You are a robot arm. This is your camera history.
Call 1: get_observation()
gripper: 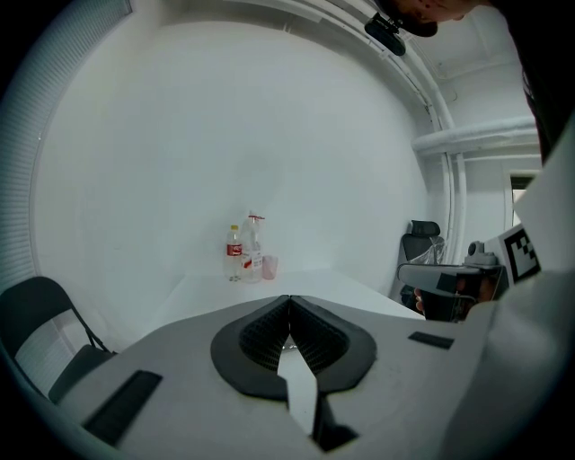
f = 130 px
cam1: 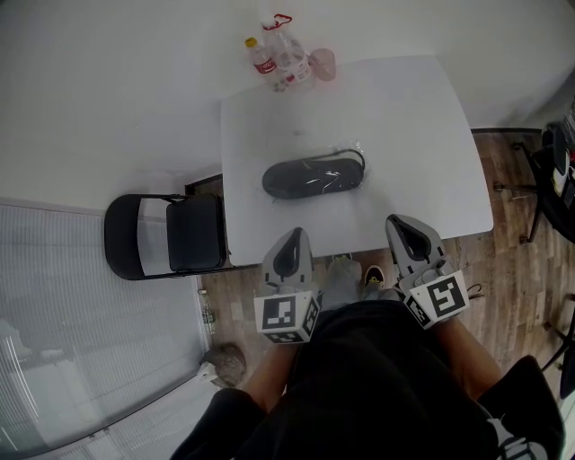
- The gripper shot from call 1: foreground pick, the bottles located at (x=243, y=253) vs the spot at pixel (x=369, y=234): the bottles located at (x=243, y=253)
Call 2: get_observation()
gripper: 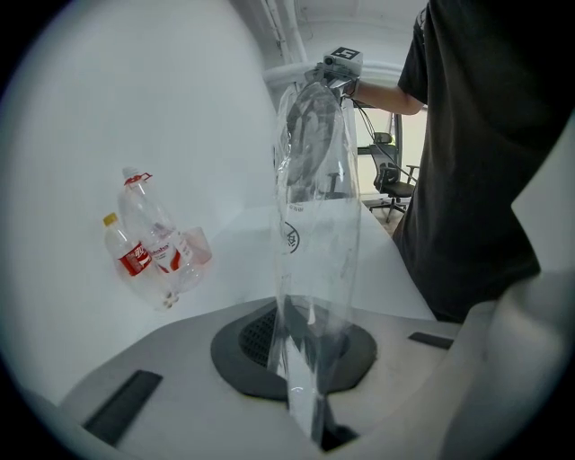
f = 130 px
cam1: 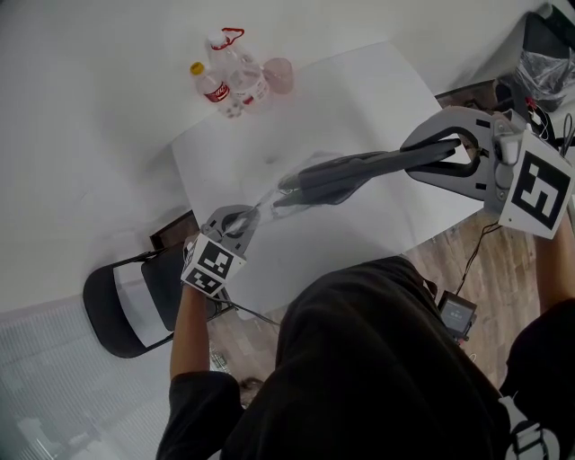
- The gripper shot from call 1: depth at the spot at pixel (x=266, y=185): 0.602 meters
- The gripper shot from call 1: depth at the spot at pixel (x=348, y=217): 0.812 meters
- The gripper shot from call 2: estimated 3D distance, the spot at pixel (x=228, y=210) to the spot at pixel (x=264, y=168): 0.692 meters
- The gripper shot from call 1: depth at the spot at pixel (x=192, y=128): 0.446 meters
